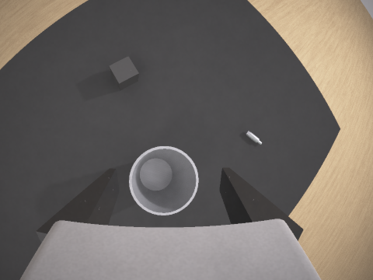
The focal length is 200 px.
What's the distance from my viewpoint to the block seen at (124, 73) in inches? Tell me briefly.
Answer:
About 11.1 inches.
distance camera the cup seen at (163, 180)
[inches] Tell me briefly.
Answer:
12.4 inches from the camera.
Please tell me the depth of the plug seen at (253, 137) as seen from the camera. [inches] Tell me briefly.
Answer:
Approximately 14.1 inches.
Is the spot at (231, 121) less than 20 inches out from the lens? True or false?
Answer:
true
The spot at (322, 172): less than 30 inches from camera? True or false?
Answer:
false
What's the range from the camera to the spot at (113, 36) in inches? Answer in a sentence.
Answer:
It's 12.4 inches away.
The spot at (12, 190) vs the spot at (230, 47): is the first one nearer the camera? True or false?
Answer:
true
